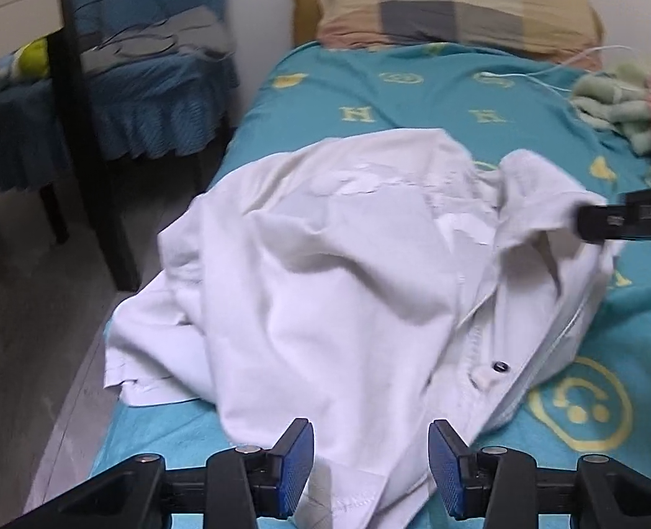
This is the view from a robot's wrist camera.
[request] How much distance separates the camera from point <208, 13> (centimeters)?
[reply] ~108.6 centimetres.
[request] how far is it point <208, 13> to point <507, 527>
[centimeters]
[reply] ~130.2 centimetres.
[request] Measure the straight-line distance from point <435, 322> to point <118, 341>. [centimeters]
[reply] ~21.3 centimetres.
